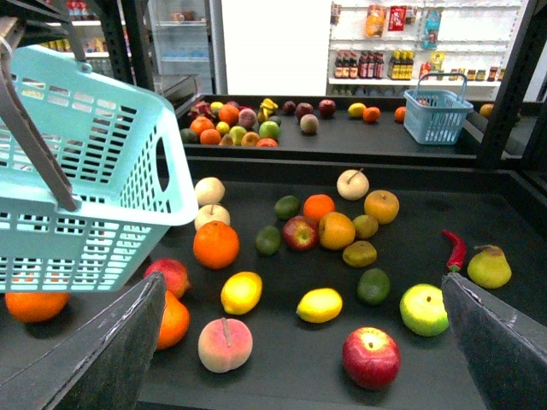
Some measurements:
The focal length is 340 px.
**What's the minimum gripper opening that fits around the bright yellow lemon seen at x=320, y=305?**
0.083 m

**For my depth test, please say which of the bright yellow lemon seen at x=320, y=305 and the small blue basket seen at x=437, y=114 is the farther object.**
the small blue basket

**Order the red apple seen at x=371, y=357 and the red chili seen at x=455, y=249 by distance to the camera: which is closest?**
the red apple

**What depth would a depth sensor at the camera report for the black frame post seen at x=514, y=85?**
0.977 m

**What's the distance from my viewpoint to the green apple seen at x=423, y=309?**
0.577 m

